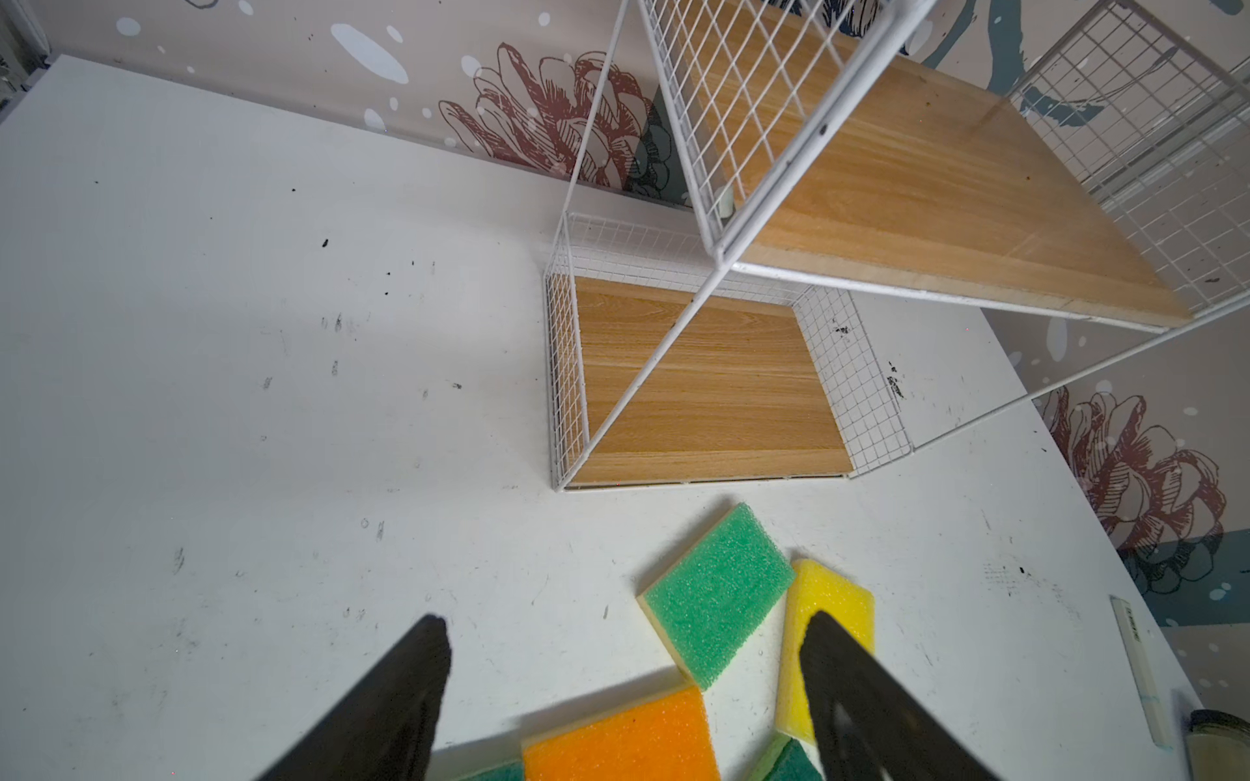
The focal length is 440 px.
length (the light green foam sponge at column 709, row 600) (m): 0.116
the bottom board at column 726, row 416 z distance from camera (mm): 410
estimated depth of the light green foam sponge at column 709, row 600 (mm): 320
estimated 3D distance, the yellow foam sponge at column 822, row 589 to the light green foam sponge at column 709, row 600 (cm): 10.4
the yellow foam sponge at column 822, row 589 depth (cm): 35.5
